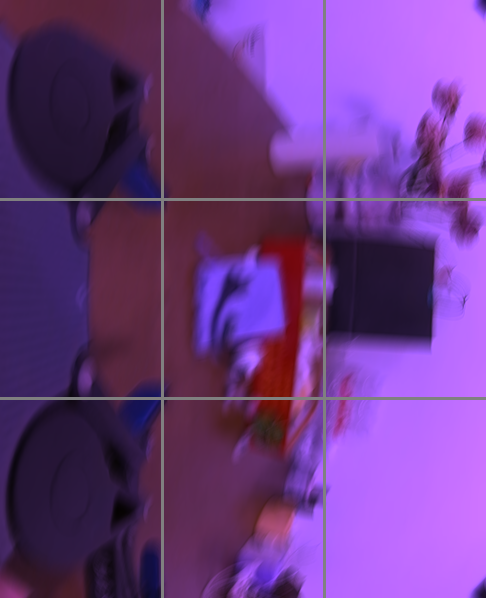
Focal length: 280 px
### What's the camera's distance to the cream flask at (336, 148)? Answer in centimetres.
37.8 cm

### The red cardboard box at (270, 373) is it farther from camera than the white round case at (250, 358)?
yes

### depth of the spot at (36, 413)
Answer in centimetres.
4.2 cm

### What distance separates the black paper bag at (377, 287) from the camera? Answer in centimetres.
57.5 cm

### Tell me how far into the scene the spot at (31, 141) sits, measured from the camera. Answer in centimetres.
3.6 cm

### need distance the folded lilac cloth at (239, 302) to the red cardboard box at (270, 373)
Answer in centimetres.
12.4 cm

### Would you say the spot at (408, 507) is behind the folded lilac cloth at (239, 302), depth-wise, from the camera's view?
yes

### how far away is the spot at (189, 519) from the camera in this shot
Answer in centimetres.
27.8 cm

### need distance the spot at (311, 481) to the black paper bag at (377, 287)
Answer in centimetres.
58.9 cm

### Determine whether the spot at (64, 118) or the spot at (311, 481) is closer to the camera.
the spot at (64, 118)

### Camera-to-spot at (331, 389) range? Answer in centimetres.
68.5 cm

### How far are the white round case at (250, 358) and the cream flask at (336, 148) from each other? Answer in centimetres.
34.6 cm

